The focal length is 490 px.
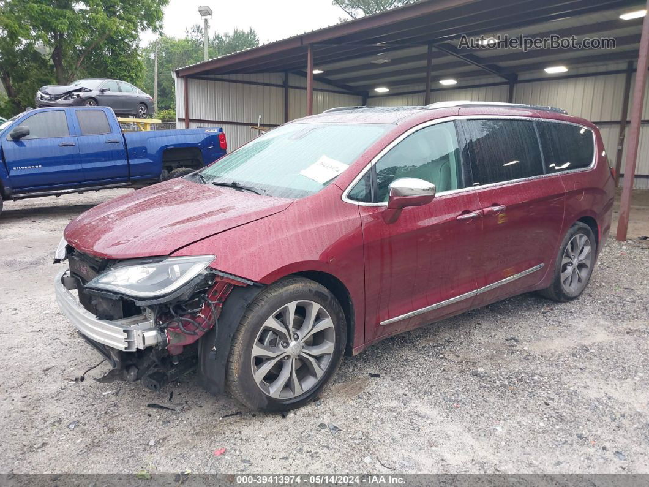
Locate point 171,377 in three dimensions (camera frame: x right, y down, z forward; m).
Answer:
(-0.82, 0.71, 2.62)

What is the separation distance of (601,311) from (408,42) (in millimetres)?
11006

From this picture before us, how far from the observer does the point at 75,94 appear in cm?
1477

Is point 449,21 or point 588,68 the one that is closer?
point 449,21

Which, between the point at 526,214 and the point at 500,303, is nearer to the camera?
the point at 526,214

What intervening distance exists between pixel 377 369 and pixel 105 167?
768 centimetres

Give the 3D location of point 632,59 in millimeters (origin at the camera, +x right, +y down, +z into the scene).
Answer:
(9931, -5929, 15812)

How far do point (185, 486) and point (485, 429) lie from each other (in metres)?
1.62

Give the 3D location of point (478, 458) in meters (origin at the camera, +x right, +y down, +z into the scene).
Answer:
(0.78, 1.09, 2.50)

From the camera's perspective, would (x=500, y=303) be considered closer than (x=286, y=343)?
No

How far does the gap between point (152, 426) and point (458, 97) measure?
69.4 feet

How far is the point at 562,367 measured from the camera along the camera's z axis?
347 centimetres

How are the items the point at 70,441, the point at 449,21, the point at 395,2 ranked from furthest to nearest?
the point at 395,2, the point at 449,21, the point at 70,441

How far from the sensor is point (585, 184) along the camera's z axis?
14.7 ft

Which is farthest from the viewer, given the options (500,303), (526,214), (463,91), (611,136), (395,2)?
(395,2)

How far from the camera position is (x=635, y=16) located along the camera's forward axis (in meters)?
11.4

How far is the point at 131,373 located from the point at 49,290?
3.09m

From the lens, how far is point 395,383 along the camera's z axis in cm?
322

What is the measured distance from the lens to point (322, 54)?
15226 mm

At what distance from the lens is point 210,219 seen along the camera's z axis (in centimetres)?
270

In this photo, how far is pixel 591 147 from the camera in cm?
473

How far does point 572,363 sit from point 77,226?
3.54 m

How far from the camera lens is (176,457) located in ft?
8.14
